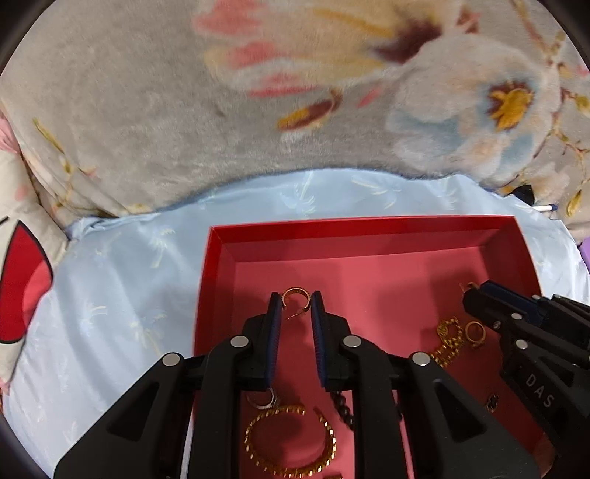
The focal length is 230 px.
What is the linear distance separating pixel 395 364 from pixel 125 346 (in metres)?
0.21

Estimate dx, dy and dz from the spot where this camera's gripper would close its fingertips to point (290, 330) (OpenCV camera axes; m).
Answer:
(-0.003, 0.027, 0.015)

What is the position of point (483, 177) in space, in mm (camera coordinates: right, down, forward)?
(235, -77, 203)

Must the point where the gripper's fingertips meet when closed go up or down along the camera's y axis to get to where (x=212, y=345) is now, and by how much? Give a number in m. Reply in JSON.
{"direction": "down", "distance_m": 0.028}

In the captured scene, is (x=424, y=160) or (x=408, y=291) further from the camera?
(x=424, y=160)

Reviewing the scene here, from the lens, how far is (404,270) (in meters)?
0.16

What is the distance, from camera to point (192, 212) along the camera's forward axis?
0.740 feet

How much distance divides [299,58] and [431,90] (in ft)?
0.34

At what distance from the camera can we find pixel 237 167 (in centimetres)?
21.4

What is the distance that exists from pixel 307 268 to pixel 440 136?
17.4 cm

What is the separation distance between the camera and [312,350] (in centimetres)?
13.8

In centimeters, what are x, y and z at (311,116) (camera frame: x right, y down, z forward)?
(1.3, -9.8, 16.2)

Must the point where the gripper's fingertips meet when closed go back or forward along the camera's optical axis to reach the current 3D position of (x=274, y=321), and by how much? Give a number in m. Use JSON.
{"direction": "back", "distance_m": 0.036}

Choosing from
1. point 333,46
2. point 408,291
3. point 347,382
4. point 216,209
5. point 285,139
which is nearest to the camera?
point 347,382

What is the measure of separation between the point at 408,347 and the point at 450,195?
163mm

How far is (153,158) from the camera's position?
185 millimetres

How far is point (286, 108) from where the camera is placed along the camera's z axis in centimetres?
15.4

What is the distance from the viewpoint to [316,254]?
0.540 feet

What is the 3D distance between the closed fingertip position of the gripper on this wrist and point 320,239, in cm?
4.3

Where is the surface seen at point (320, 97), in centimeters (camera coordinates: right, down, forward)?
(1.9, -10.7, 14.5)

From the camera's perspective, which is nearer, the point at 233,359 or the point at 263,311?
the point at 233,359

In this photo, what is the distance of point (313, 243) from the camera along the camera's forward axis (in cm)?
15.2

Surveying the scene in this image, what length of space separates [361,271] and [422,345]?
7.4 cm

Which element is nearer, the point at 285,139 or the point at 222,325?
the point at 222,325

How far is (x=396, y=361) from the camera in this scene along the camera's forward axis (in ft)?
0.23

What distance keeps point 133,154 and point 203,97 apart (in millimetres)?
101

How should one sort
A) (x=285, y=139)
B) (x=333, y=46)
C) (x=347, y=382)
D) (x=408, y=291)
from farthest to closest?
(x=285, y=139)
(x=408, y=291)
(x=333, y=46)
(x=347, y=382)
